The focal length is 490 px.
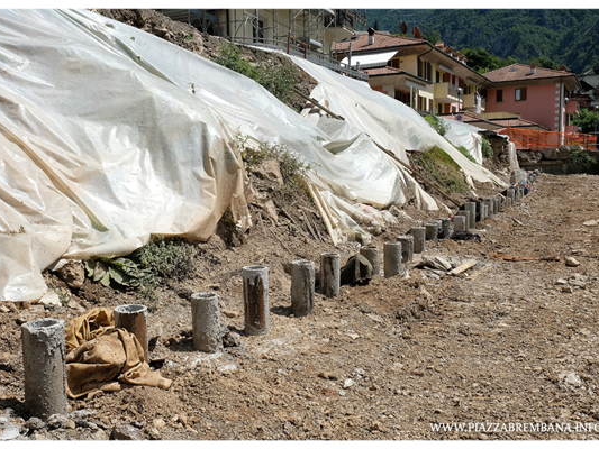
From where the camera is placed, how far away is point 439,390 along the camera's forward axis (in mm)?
3524

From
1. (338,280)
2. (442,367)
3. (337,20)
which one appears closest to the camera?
(442,367)

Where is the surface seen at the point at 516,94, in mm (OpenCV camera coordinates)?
(18123, -10852, 41568)

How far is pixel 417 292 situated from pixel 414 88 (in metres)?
25.9

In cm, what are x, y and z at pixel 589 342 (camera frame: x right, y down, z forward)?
(244, 100, 419)

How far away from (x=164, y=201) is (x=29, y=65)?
2.35m

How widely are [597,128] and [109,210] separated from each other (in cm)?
5371

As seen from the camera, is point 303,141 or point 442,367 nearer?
point 442,367

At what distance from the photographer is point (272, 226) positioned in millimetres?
6729

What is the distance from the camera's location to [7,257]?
12.5ft

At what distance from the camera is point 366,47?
3127 cm

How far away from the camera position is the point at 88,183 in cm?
494

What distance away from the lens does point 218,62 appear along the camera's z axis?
35.7 feet

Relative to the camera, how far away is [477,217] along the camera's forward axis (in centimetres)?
1049

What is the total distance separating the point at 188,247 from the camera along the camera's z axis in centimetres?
533

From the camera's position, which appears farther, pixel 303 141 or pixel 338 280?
pixel 303 141

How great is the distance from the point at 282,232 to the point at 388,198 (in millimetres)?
3256

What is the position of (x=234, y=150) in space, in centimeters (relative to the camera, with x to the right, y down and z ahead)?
(-84, -95, 632)

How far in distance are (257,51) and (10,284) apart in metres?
11.0

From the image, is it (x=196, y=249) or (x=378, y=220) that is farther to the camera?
(x=378, y=220)

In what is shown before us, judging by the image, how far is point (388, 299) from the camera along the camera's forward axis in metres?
5.31

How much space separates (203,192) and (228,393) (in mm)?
2834

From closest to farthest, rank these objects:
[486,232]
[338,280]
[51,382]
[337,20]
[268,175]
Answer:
1. [51,382]
2. [338,280]
3. [268,175]
4. [486,232]
5. [337,20]
